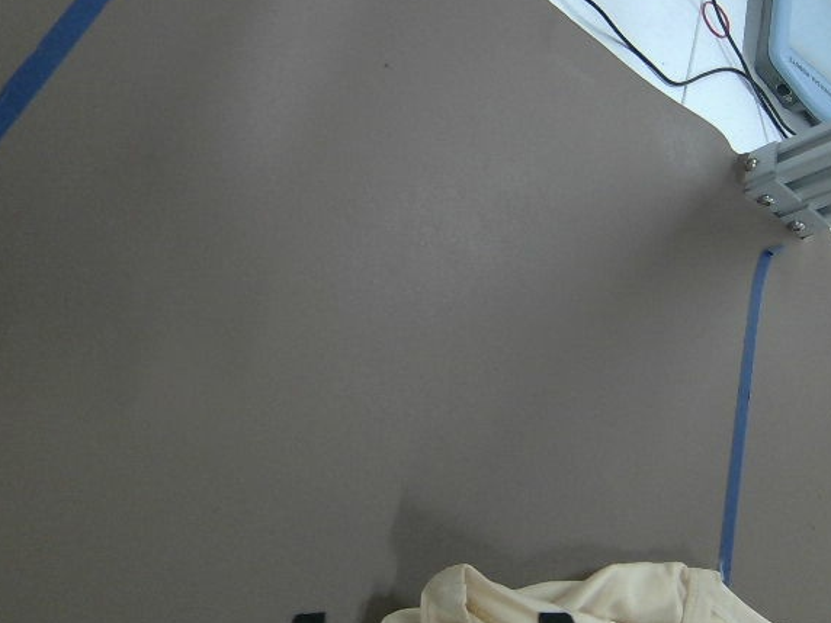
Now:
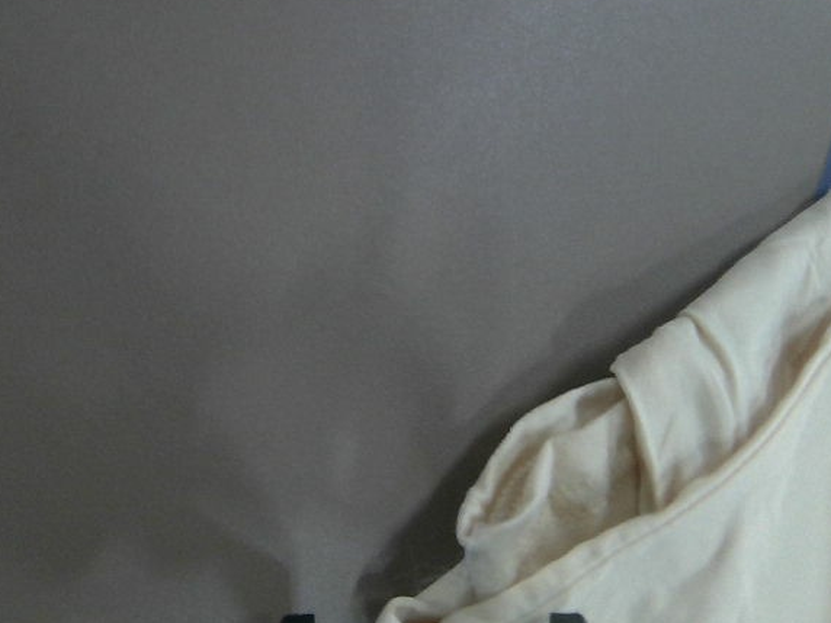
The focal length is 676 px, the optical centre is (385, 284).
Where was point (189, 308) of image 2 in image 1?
out of view
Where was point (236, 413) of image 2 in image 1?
out of view
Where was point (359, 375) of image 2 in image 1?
out of view
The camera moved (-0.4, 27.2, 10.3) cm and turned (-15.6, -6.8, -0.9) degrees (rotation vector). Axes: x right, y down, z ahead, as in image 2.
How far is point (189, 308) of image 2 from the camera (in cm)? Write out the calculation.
Same point in image 1: out of view, so can't triangulate
Depth by eye ≈ 15.3 cm
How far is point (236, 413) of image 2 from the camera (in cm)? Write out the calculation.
Same point in image 1: out of view, so can't triangulate
Depth by eye ≈ 15.7 cm
